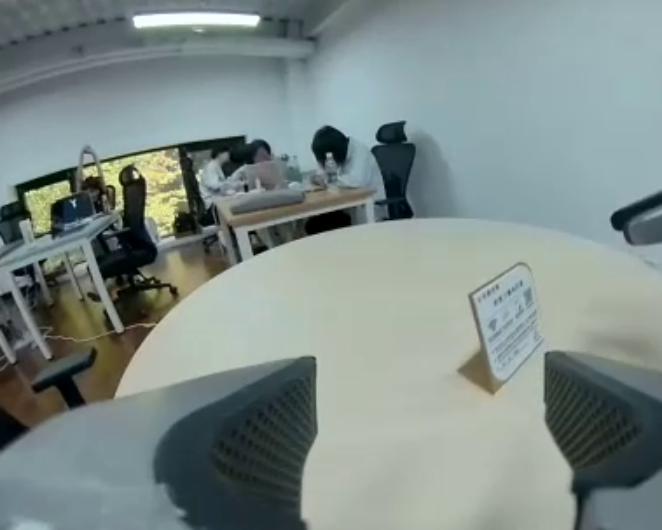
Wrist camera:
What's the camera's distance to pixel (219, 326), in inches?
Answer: roughly 18.1 inches
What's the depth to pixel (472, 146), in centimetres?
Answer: roughly 144.5 centimetres
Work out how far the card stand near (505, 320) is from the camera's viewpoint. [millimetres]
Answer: roughly 227 millimetres
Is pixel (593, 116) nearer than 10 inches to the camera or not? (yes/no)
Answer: no
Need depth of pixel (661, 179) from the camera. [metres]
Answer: roughly 0.531 metres
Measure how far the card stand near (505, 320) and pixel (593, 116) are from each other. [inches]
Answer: roughly 55.4 inches
